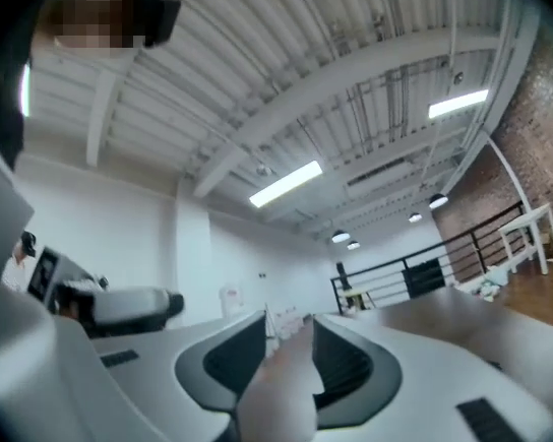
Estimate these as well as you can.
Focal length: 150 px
**Do you think the point at x=216, y=197 or the point at x=426, y=238 is closer to the camera?**
The point at x=216, y=197

**Do you think the point at x=301, y=302 or the point at x=219, y=262 is closer to the camera?**
The point at x=219, y=262

**Do you think the point at x=173, y=172 or the point at x=334, y=255 is closer to the camera?**
The point at x=173, y=172

**Is the separation between the point at x=190, y=218 and the camera under 1 m? (yes/no)**
No

**I'd like to know the distance between the point at x=426, y=238 and the point at x=216, y=197. Answer in m.**
6.49 m

